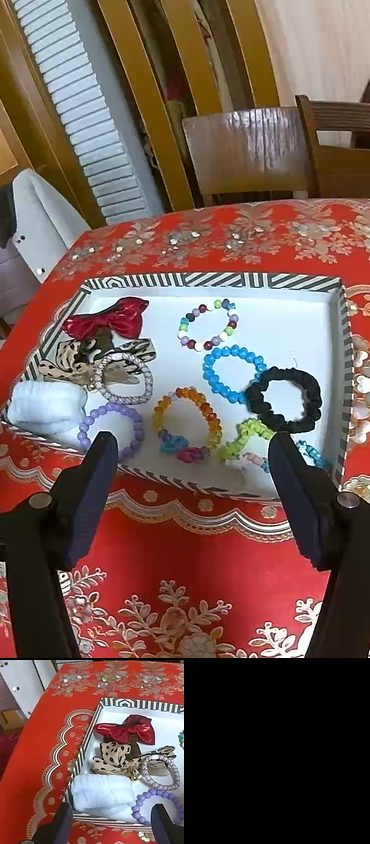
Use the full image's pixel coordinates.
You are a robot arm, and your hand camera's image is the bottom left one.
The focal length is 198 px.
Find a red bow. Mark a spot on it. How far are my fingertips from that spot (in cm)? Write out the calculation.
Where the fingertips would meet: pixel (110, 813), depth ≈ 13.1 cm
Red bow: pixel (129, 731), depth ≈ 30.8 cm
Ahead = object depth - fingertip depth = 30.8 - 13.1 = 17.7 cm
Right of the fingertips ≈ 3.0 cm
Down from the fingertips ≈ -8.3 cm
Distance = √(ahead² + right² + down²) = √(17.7² + 3.0² + (-8.3)²) = 19.8 cm
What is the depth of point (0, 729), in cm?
141.4
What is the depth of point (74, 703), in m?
0.414
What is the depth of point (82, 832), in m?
0.251
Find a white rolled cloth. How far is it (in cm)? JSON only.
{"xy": [100, 793], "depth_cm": 24.2}
